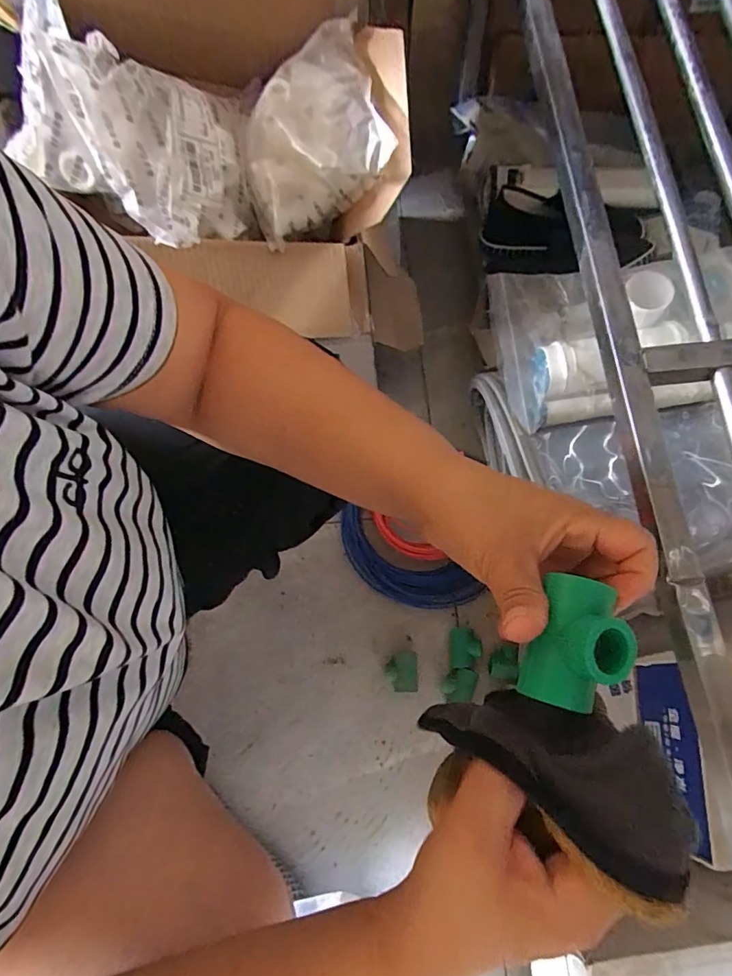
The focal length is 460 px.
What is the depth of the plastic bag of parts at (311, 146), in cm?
48.0
